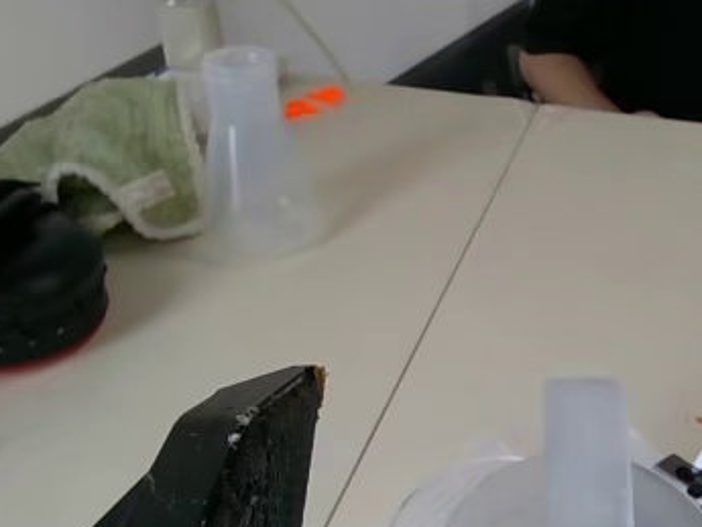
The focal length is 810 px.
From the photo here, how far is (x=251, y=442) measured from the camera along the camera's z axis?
0.078m

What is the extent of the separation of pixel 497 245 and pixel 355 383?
180 mm

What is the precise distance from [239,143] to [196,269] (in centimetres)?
9.0

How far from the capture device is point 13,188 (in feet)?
1.666

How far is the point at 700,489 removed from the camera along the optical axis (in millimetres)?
187

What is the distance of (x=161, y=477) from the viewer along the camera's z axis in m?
0.072

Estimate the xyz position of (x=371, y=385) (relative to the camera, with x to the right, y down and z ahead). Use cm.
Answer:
(1.2, 7.0, 45.5)

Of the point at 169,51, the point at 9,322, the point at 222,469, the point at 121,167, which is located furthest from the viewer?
the point at 169,51

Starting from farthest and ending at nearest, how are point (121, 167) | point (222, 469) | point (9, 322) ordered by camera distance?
point (121, 167)
point (9, 322)
point (222, 469)

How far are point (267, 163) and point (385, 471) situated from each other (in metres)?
0.253

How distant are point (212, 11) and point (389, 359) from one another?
472 millimetres

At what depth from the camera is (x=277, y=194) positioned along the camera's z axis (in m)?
0.576

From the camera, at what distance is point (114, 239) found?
1.975ft

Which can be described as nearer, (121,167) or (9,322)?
(9,322)

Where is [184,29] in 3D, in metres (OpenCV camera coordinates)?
(-0.154, -0.219, 0.802)

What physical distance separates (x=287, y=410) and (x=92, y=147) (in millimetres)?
552

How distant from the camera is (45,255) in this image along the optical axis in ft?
1.613

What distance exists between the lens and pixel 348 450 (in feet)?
1.349

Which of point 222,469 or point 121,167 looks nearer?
point 222,469

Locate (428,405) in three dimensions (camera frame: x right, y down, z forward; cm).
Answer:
(4.2, 7.9, 43.6)

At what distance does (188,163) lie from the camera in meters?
0.599
